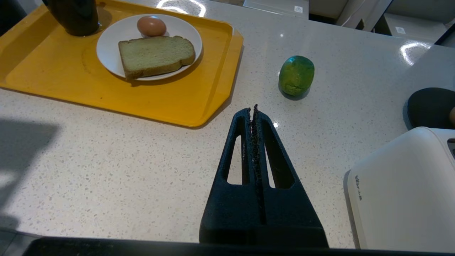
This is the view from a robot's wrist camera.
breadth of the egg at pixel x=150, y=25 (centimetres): 5.5
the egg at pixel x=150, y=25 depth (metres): 0.456
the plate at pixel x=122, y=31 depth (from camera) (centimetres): 47.2
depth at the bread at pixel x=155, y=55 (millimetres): 430
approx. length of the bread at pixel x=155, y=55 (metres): 0.135
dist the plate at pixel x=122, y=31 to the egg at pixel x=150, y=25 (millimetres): 66
